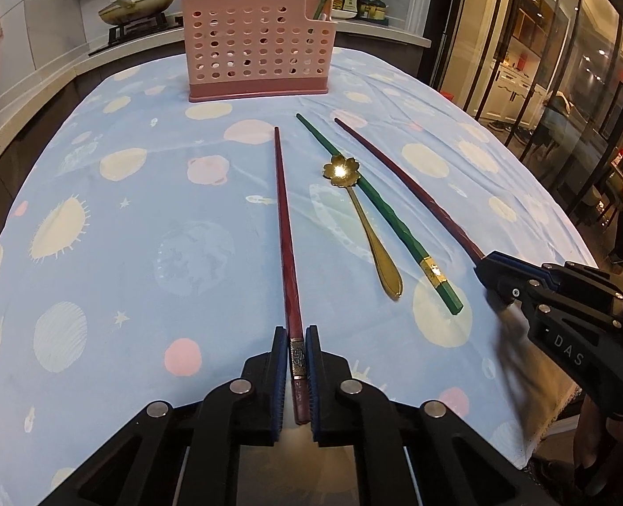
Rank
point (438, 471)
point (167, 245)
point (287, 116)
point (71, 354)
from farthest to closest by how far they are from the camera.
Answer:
point (287, 116), point (167, 245), point (71, 354), point (438, 471)

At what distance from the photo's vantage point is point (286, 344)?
0.109 m

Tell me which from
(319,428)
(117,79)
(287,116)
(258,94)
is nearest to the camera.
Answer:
(319,428)

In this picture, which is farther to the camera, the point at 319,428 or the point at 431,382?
the point at 431,382

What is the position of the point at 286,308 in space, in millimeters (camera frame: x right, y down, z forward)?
(-12, 28, 136)

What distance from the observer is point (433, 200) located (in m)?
0.203

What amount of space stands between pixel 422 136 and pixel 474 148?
0.086m

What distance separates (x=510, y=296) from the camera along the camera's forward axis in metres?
0.136

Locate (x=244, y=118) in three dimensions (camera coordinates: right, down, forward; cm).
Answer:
(-6.8, -14.1, 25.3)

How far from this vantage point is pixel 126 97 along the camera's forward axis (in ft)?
0.981

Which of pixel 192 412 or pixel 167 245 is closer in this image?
pixel 192 412

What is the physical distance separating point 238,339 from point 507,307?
0.174m

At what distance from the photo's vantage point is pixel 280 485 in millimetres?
84

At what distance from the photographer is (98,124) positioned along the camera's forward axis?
246 millimetres

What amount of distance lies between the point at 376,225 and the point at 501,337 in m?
0.114

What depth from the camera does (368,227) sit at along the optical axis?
0.582ft

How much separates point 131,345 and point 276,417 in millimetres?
93

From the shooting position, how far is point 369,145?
240mm

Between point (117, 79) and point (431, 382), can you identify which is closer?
point (431, 382)

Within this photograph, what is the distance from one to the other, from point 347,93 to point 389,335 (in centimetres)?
32.8

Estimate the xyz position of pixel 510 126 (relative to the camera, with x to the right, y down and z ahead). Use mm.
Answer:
(2668, -1694, 2612)

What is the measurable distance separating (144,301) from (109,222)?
0.255 ft

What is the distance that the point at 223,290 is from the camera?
0.138 m
